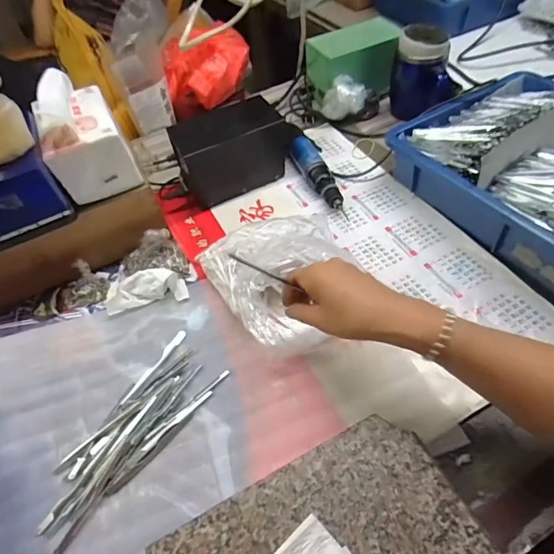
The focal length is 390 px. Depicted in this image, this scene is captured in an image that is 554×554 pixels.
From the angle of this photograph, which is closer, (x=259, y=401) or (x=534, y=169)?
(x=259, y=401)

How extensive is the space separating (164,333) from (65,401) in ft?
0.426

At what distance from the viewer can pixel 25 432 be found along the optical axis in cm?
42.1

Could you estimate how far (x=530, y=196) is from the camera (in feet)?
1.533

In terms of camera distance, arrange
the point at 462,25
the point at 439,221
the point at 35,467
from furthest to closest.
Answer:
1. the point at 462,25
2. the point at 439,221
3. the point at 35,467

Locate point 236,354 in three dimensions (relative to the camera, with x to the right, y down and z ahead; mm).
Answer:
(-47, 90, 448)

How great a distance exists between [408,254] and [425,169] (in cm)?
12.2

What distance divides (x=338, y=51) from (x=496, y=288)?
49.9 cm

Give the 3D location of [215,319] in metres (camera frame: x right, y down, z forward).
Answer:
(-0.077, 0.053, 0.485)

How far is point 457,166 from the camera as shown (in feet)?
1.665

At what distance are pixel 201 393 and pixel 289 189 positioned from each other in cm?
35.7

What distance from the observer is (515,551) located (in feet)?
1.010

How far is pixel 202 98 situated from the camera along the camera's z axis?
0.778 meters

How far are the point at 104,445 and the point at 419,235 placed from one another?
46.1 centimetres

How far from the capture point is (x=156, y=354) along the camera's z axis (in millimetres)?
466

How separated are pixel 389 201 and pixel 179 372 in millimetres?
389

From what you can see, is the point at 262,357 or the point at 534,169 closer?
the point at 262,357

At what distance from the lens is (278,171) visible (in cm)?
64.5

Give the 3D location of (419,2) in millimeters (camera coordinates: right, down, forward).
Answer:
(367, -709, 998)

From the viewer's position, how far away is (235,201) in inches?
24.59

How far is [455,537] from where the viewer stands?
29.5cm

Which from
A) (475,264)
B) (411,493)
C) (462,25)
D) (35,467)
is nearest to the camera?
(411,493)

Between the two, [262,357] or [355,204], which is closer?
[262,357]
